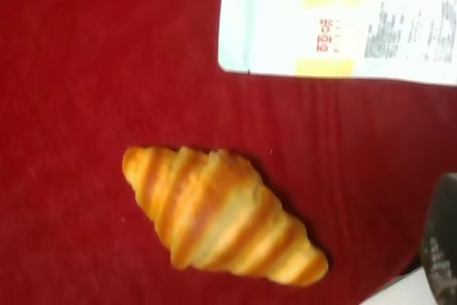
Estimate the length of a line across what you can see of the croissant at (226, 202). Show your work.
True size ≈ 7.8 cm
Edges: (216, 271), (234, 154)
Size in the image = √((234 − 216)² + (271 − 154)²) = 118 px
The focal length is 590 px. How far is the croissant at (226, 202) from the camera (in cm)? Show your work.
Depth = focal length × true size / size in the image = 590 × 7.8 / 118 = 39.0 cm
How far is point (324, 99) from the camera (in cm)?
43.0
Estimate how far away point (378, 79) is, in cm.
42.9
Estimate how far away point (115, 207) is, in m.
0.431
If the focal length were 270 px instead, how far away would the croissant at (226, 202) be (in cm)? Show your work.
Depth = focal length × true size / size in the image = 270 × 7.8 / 118 = 17.8 cm
